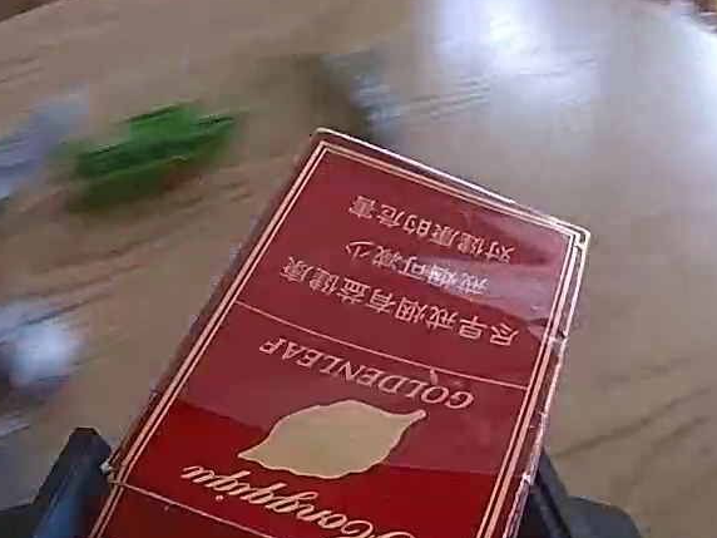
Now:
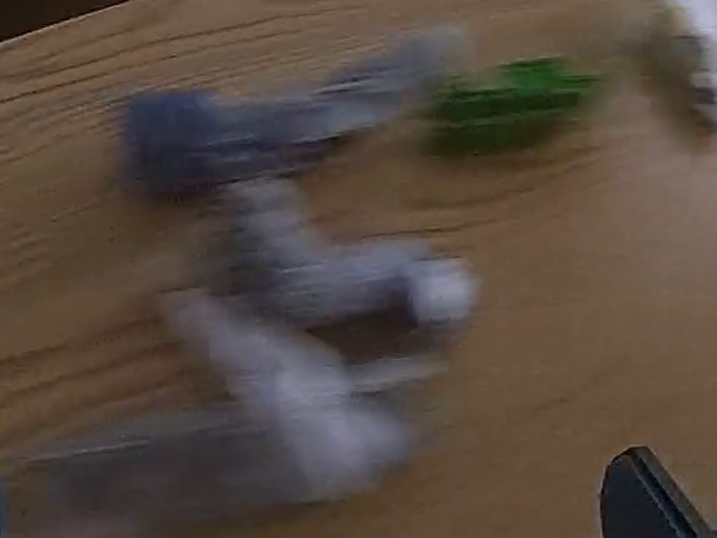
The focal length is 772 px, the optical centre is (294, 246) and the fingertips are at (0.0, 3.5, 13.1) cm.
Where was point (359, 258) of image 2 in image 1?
out of view
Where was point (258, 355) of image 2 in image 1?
out of view
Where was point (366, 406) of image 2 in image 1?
out of view
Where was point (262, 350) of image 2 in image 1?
out of view
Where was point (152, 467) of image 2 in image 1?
out of view
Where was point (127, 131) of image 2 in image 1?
out of view
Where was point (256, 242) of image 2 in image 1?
out of view
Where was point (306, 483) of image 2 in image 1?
out of view
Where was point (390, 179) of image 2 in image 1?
[38, 240]
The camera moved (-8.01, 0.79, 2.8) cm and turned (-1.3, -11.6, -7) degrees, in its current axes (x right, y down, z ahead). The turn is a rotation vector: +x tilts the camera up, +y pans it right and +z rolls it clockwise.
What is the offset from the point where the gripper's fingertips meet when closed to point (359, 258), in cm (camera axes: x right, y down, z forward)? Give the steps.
In image 1: out of view, so can't triangulate
Depth by eye ≈ 23.5 cm
Right of the camera = (x - centre x) · depth / focal length = (359 - 294) · 23.5 / 772 = 2.0 cm
Down from the camera = (y - centre y) · depth / focal length = (258 - 246) · 23.5 / 772 = 0.4 cm
From the fingertips = (right, down, depth) - fingertips = (2.0, 0.4, 23.5) - (0.0, 3.5, 13.1) = (2.0, -3.1, 10.4) cm
Between the fingers? no
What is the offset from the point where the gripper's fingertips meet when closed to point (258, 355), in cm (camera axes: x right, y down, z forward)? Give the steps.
In image 1: out of view, so can't triangulate
Depth by eye ≈ 19.9 cm
Right of the camera = (x - centre x) · depth / focal length = (258 - 294) · 19.9 / 772 = -0.9 cm
Down from the camera = (y - centre y) · depth / focal length = (355 - 246) · 19.9 / 772 = 2.8 cm
From the fingertips = (right, down, depth) - fingertips = (-0.9, 2.8, 19.9) - (0.0, 3.5, 13.1) = (-0.9, -0.7, 6.8) cm
Between the fingers? no
